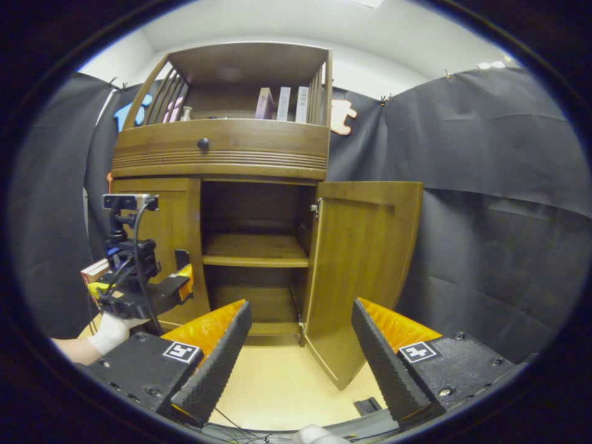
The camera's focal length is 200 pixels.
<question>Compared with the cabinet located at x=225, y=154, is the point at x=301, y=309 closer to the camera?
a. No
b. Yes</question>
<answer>a. No</answer>
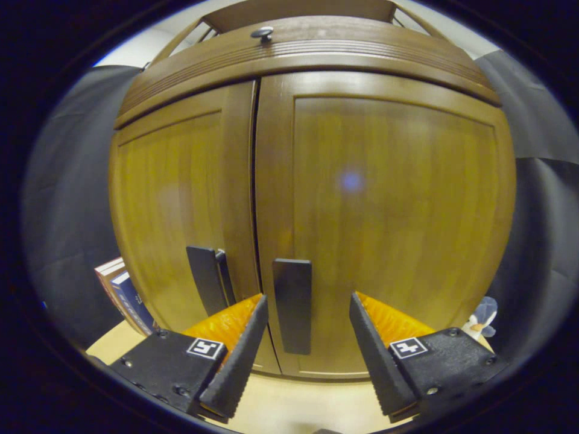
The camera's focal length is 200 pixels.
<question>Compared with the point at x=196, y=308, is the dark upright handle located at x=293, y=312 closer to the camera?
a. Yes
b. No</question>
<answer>a. Yes</answer>
